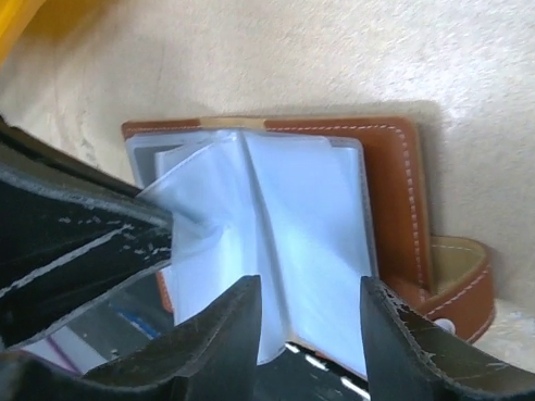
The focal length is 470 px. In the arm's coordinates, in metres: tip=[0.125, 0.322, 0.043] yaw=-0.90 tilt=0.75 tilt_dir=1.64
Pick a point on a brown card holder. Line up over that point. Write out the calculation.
Brown card holder: pixel (435, 267)
Spot straight below the gripper: (347, 263)
Error right in the image ≈ 0.027 m
Error up in the image ≈ 0.004 m
Image right, in the arm's axes = (cos(yaw), sin(yaw)) = (cos(-0.90), sin(-0.90)) = (0.622, -0.783)
Image up, in the arm's axes = (-sin(yaw), cos(yaw)) = (0.783, 0.622)
Move = error right × image right + error up × image up = 0.027 × (0.622, -0.783) + 0.004 × (0.783, 0.622) = (0.020, -0.019) m
Target = tip + move = (0.125, 0.322) + (0.020, -0.019) = (0.145, 0.303) m
Distance to move = √(0.020² + (-0.019)²) = 0.028 m
Lined up to begin with (within 0.02 m)? 0.028 ≥ 0.02, so no
